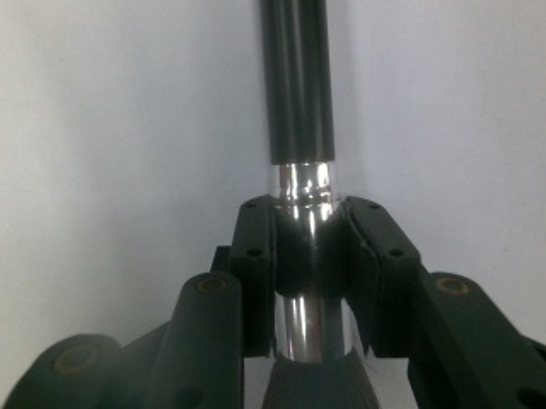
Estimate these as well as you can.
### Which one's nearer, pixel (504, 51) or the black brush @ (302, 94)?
Comparing pixel (504, 51) with the black brush @ (302, 94), the nearer to the camera is the black brush @ (302, 94).

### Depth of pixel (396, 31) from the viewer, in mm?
In this image, the depth of pixel (396, 31) is roughly 99 millimetres.

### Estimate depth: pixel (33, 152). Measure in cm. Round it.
The range from the camera to pixel (33, 152) is 11 centimetres.

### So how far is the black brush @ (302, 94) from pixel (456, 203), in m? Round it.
The distance from the black brush @ (302, 94) to pixel (456, 203) is 0.06 metres.

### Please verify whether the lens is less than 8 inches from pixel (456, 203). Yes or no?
yes

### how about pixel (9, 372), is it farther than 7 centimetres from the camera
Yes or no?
yes

